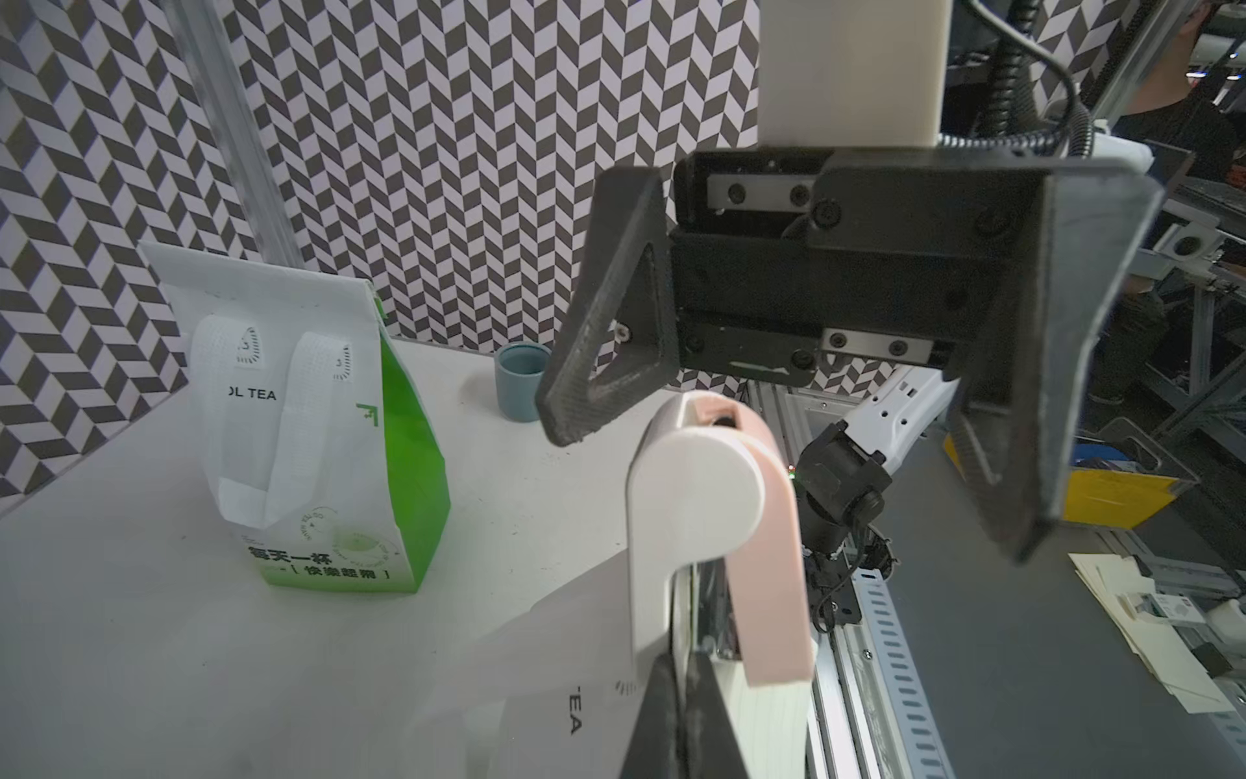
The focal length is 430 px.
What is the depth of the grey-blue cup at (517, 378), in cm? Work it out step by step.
Physical span ~ 9.9 cm
Edge pixels: (510, 420), (524, 341)
Span in the image = sqrt((524 - 510)**2 + (420 - 341)**2) = 80 px
Depth = focal length * physical span / span in the image = 430 * 9.9 / 80 = 53.2 cm
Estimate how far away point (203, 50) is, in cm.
48.6
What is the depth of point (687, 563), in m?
0.096
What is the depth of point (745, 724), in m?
0.113
